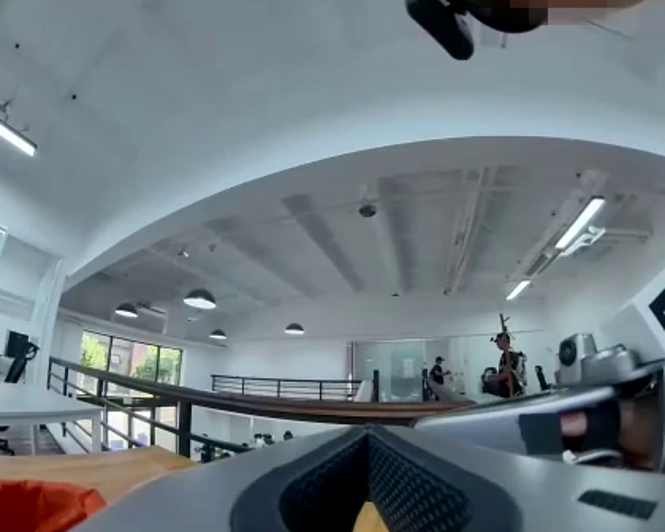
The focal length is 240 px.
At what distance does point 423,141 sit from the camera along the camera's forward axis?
1.067 metres

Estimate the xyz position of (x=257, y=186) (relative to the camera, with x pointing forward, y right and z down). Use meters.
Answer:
(1.411, -0.444, -0.477)

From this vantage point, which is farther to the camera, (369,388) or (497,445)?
(369,388)

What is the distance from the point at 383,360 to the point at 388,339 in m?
0.526

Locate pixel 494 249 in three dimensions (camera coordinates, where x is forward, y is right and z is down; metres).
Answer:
(4.096, 3.146, -0.434)

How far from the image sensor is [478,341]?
16.167 feet

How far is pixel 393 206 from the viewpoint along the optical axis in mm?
3612

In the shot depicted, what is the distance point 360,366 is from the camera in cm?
544.0

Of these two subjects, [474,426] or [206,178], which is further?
[206,178]

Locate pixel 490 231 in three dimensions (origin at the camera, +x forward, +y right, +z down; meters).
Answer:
(3.705, 2.727, -0.694)

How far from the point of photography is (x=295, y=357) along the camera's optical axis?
5.858 meters

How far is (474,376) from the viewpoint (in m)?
4.578

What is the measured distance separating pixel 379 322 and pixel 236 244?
3.694m

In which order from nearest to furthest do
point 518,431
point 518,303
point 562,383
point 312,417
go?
point 518,431 → point 562,383 → point 312,417 → point 518,303

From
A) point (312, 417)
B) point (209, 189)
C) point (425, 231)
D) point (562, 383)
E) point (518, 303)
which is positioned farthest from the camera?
point (518, 303)

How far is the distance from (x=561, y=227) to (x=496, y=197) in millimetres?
1208

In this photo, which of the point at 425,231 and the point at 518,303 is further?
the point at 518,303

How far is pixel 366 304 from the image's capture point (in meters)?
6.045

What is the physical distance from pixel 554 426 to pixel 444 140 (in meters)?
1.266

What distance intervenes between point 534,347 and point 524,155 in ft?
18.426

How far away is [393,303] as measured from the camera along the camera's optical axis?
5.883 meters

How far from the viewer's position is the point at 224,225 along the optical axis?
4025mm

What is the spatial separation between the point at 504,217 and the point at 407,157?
3.219 meters
